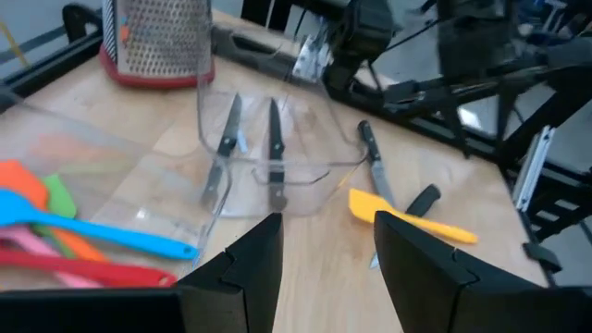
Moving forward 67 mm along where it's aimed, does the hand stay short of the blue spatula?
(1) Yes
(2) No
-> 1
How far are the tips of the gripper jaws from the knife at x=228, y=139?
(1) 1162 mm
(2) 314 mm
(3) 604 mm
(4) 163 mm
-> 2
How far should you strafe to line up with the blue spatula?
(1) right: 243 mm
(2) left: 243 mm
-> 2
